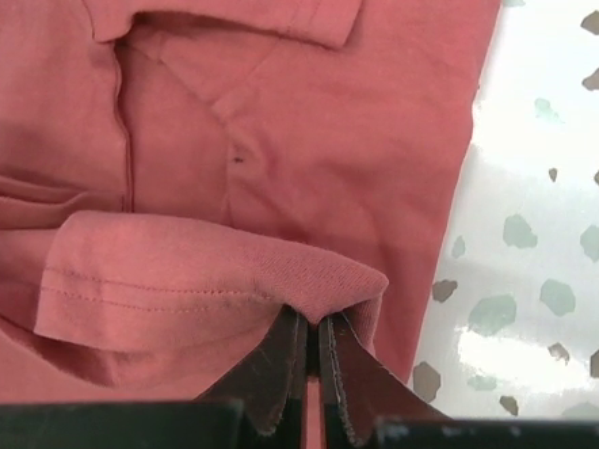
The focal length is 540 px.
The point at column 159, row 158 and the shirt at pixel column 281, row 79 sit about 0.06 m from each other.
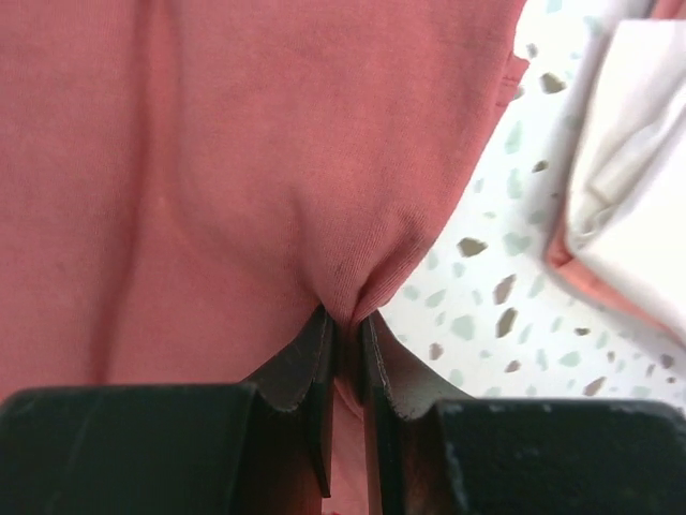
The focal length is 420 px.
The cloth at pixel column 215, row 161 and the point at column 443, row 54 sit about 0.07 m from each other.
